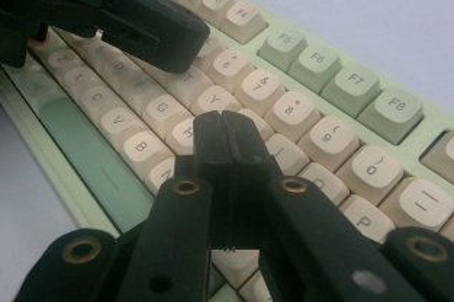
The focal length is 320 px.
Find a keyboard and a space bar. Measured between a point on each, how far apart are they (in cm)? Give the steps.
Keyboard: at (402, 163), depth ~ 12.1 cm
Space bar: at (125, 198), depth ~ 12.4 cm
Offset across the image ~ 10.8 cm
Depth offset = 12.4 - 12.1 = 0.3 cm
Distance = sqrt(offset across the image**2 + depth offset**2) = sqrt(10.8**2 + 0.3**2) = 10.8 cm
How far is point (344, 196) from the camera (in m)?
0.115
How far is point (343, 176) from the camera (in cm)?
11.9
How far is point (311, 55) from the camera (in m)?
0.141
